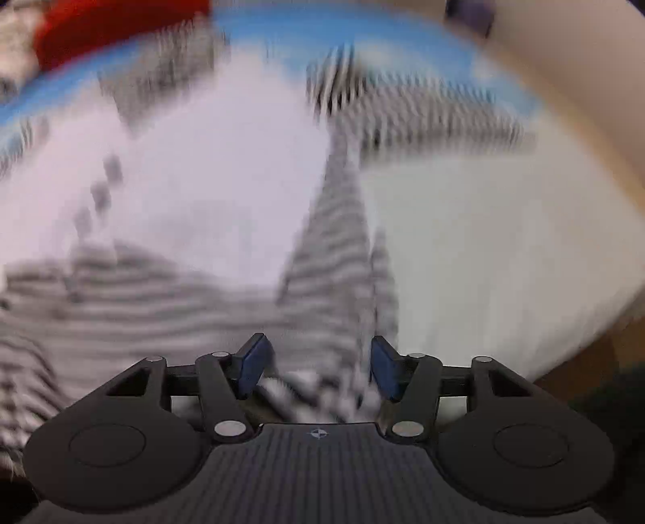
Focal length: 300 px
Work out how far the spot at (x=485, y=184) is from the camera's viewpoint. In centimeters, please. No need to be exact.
30
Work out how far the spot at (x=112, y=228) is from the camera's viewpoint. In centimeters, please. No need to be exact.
21
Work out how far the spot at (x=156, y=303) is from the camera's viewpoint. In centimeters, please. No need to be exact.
19
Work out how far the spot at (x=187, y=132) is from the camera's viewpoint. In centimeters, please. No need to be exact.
29
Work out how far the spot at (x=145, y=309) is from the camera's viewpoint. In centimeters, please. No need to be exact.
18
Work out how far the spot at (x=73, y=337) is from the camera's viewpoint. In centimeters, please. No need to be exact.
16
